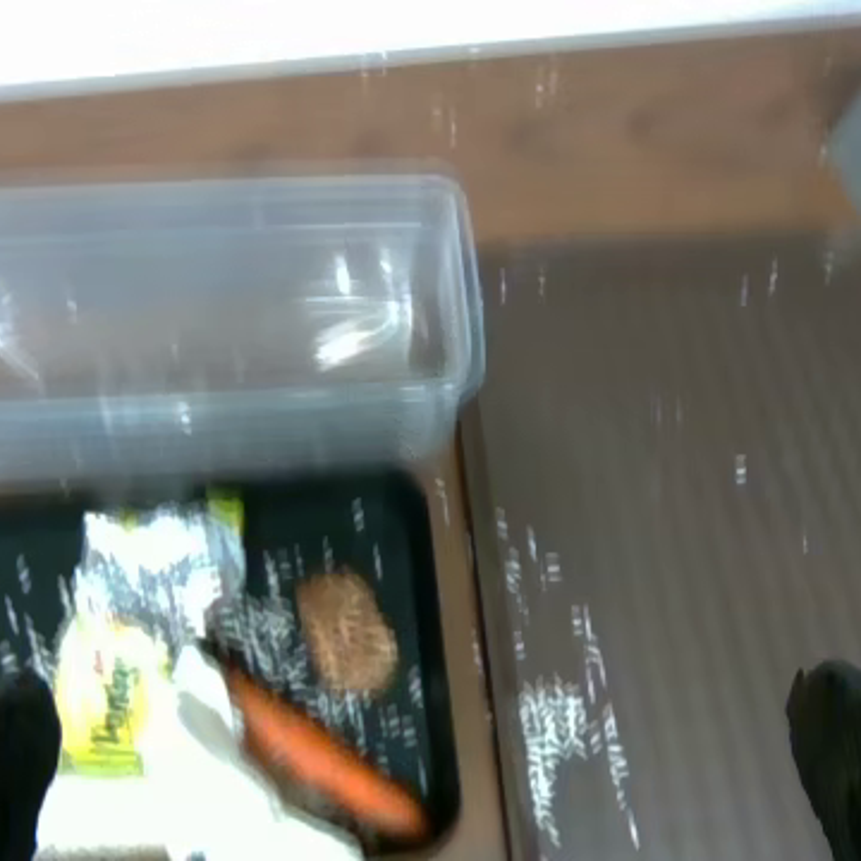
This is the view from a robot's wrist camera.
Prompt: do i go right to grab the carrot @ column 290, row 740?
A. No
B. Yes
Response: A

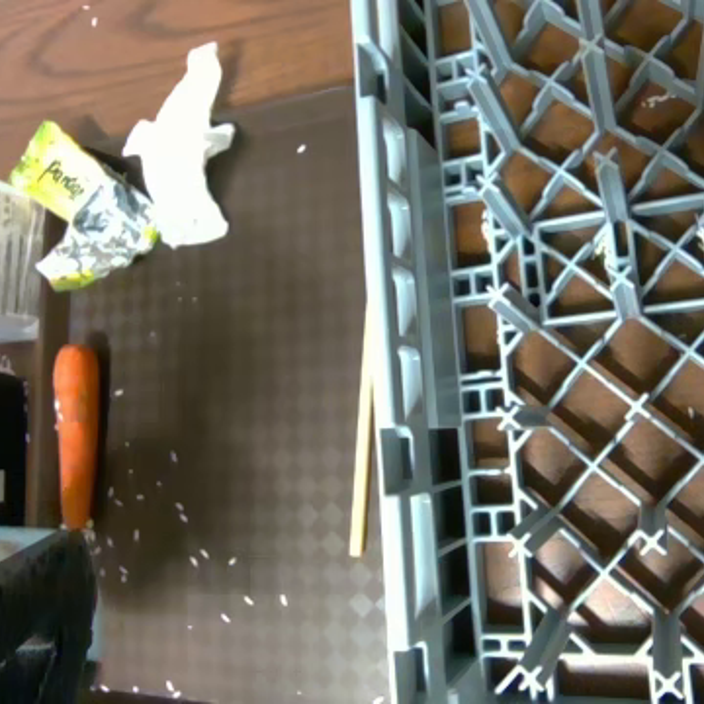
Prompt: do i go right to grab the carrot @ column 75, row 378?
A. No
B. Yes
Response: A

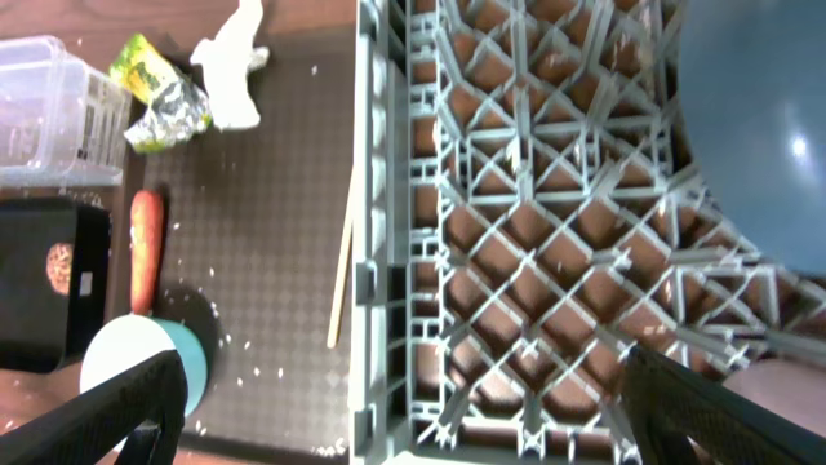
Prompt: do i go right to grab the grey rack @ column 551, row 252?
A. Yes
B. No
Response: A

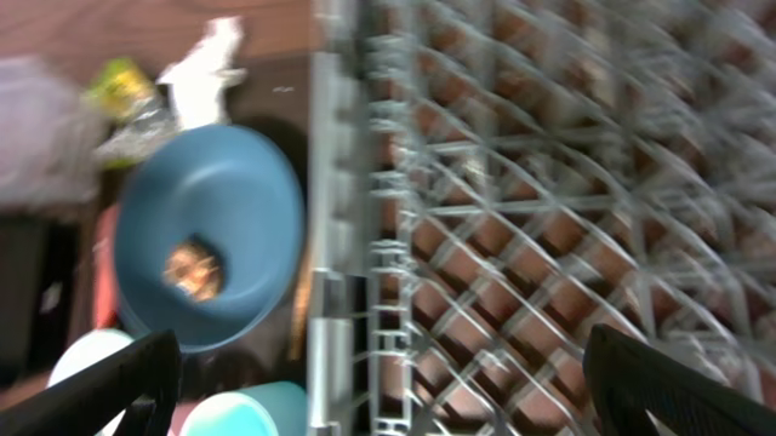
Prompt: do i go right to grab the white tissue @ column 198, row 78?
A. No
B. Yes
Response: A

